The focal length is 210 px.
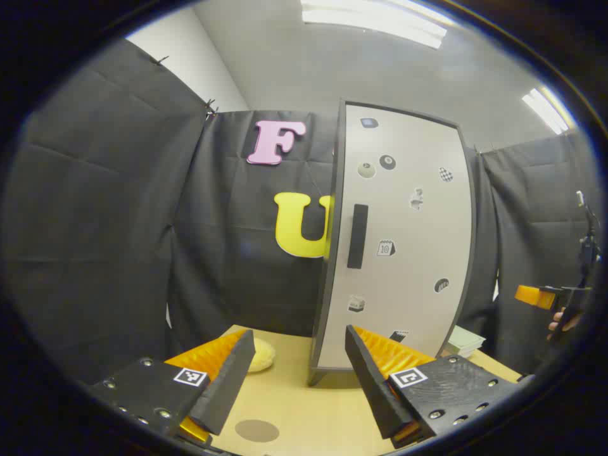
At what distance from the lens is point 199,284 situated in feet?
2.905

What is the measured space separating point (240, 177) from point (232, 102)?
1726mm

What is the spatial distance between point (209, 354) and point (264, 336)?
0.836 metres

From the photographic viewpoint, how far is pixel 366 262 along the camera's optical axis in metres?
0.455

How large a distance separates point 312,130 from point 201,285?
1.122 meters

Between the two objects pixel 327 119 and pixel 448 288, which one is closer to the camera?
pixel 448 288

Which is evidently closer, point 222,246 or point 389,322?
point 389,322

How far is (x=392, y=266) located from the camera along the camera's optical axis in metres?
0.449

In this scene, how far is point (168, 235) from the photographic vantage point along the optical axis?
0.862m

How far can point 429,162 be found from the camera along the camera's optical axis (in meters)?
0.443

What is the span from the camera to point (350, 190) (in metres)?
0.464

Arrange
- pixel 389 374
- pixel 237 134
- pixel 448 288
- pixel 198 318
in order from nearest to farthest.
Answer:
pixel 389 374 < pixel 448 288 < pixel 198 318 < pixel 237 134

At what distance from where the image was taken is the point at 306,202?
0.940 metres

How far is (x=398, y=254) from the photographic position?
0.449m

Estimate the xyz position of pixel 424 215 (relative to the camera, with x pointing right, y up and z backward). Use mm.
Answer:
(301, 38, -444)

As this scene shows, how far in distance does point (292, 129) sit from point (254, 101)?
1.893 meters

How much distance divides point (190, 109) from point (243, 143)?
0.482 m

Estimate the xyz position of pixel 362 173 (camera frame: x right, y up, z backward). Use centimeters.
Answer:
(14.3, 15.0, -46.3)

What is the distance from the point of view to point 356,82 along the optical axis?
1640 millimetres

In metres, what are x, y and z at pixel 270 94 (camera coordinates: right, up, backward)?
(-0.424, 1.969, -2.069)

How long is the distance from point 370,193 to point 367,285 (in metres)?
0.252

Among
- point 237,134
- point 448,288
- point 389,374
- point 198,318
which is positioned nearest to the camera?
point 389,374

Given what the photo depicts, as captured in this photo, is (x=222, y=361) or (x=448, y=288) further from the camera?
(x=448, y=288)
